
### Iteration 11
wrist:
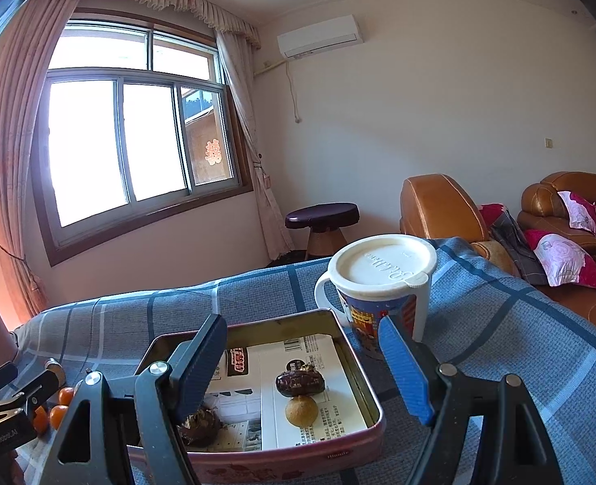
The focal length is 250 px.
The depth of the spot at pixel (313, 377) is 17.5 cm.
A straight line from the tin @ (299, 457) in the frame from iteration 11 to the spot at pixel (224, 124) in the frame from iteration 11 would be 237.8 cm long.

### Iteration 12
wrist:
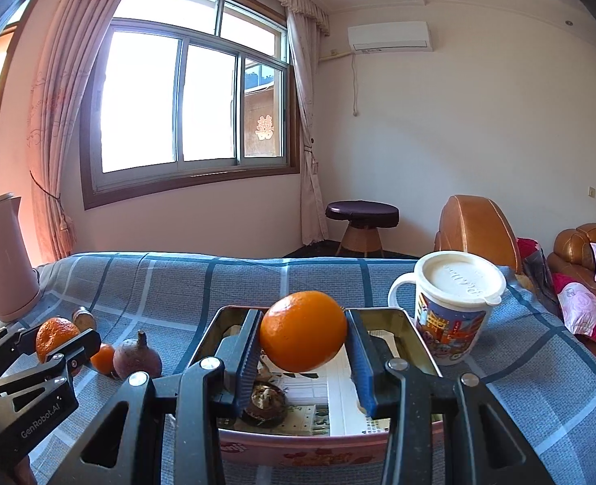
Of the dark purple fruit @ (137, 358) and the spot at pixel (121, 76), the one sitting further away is the spot at pixel (121, 76).
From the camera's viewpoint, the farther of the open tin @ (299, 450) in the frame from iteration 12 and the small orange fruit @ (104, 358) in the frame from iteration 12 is the small orange fruit.
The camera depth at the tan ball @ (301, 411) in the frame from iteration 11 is 15.4 cm.

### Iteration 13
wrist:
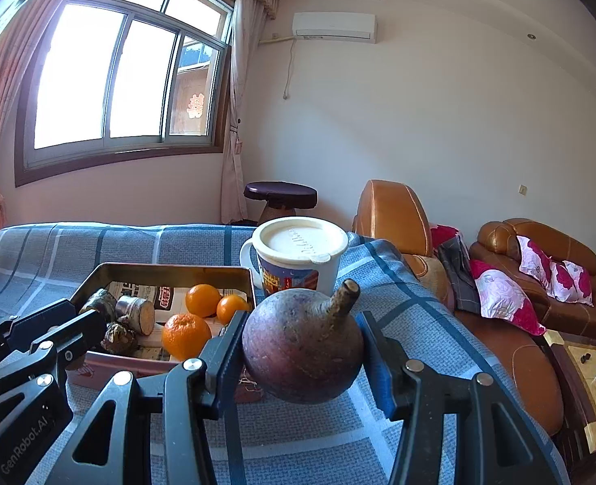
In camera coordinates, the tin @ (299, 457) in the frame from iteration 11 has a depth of 10.3 cm.
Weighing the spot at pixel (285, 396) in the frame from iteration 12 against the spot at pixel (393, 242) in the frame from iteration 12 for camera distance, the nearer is the spot at pixel (285, 396) in the frame from iteration 12.
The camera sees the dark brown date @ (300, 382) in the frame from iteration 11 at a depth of 16.9 cm.
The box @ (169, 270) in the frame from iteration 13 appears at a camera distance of 27.0 cm.
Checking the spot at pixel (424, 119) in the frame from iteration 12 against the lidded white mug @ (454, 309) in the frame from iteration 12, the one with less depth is the lidded white mug @ (454, 309) in the frame from iteration 12.
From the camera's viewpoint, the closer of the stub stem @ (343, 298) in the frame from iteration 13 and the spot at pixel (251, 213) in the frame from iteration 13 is the stub stem @ (343, 298) in the frame from iteration 13.
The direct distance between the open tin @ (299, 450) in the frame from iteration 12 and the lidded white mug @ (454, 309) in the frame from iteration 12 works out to 16.3 cm.
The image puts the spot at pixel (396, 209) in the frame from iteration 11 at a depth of 218.8 cm.
